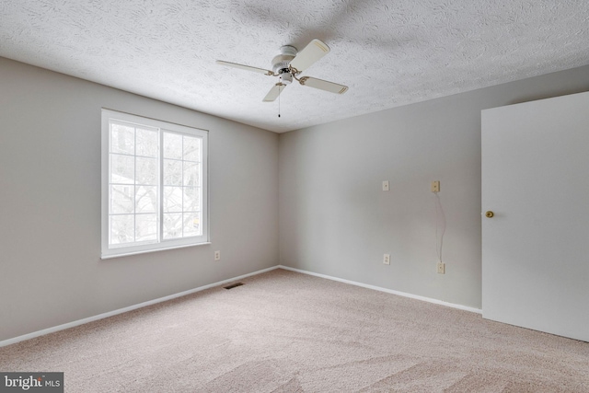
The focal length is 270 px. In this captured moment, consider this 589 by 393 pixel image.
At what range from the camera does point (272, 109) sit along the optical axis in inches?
135

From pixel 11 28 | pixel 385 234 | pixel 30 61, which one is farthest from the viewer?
pixel 385 234

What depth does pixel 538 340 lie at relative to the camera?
224cm

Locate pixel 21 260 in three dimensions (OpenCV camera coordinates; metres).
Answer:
(-2.24, 0.53, 2.25)

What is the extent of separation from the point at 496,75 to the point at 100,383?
12.9 ft

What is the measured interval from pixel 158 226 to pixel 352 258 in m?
2.50

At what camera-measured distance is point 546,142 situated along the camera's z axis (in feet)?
7.82

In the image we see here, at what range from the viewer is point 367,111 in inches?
141

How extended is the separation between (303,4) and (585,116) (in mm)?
2451

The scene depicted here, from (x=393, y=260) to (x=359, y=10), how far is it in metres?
2.72

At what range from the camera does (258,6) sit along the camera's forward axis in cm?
161

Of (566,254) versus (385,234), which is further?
(385,234)

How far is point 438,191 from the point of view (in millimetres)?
3082

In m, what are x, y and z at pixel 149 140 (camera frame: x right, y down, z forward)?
(-1.66, -0.64, 3.14)

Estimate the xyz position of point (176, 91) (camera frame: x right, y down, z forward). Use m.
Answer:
(-1.24, -1.10, 2.87)

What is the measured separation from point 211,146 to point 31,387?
2753mm

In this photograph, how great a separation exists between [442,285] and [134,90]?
391 cm

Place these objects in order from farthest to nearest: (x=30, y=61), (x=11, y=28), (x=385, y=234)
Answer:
(x=385, y=234) > (x=30, y=61) > (x=11, y=28)

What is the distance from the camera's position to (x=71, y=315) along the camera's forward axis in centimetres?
249

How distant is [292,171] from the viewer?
449 centimetres

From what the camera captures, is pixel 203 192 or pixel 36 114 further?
pixel 203 192

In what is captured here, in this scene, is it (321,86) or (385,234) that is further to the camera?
(385,234)

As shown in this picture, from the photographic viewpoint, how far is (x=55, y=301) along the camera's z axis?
7.91 feet
